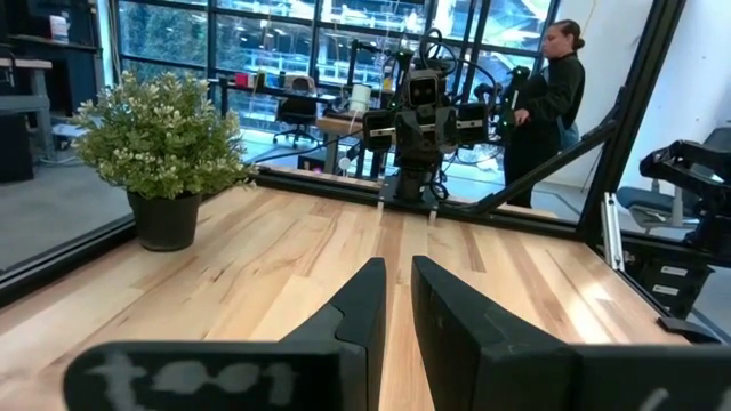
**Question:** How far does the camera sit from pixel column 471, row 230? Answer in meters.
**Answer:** It's roughly 0.72 metres from the lens.

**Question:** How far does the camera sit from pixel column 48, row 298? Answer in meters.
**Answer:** It's roughly 0.36 metres from the lens.

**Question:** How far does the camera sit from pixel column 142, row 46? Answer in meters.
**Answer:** It's roughly 4.29 metres from the lens.

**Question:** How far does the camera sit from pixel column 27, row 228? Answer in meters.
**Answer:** It's roughly 2.13 metres from the lens.

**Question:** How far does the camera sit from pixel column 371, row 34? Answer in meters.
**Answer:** It's roughly 3.92 metres from the lens.

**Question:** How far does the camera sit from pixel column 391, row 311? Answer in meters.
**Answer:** It's roughly 0.43 metres from the lens.

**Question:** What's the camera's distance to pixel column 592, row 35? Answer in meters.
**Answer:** It's about 3.56 metres away.

